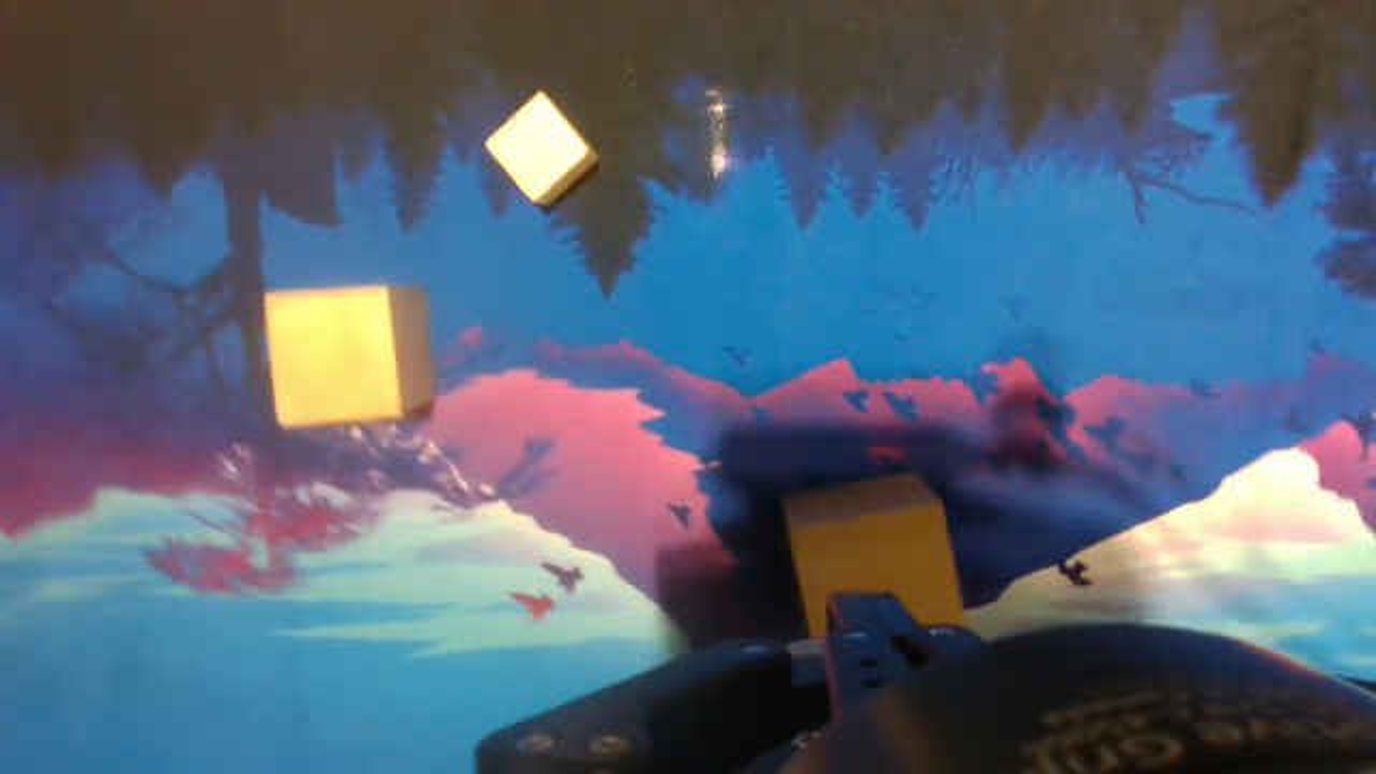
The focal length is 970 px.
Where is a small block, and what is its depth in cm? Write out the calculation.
Location: (538, 147)
Endpoints: (510, 116), (570, 184)
Apparent span = √((570 - 510)² + (184 - 116)²) = 91 px
Physical span ≈ 3.5 cm
Distance = focal length · physical span / apparent span = 970 · 3.5 / 91 = 37.3 cm
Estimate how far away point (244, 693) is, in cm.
45.2
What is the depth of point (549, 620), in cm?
44.2
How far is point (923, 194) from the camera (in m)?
0.41
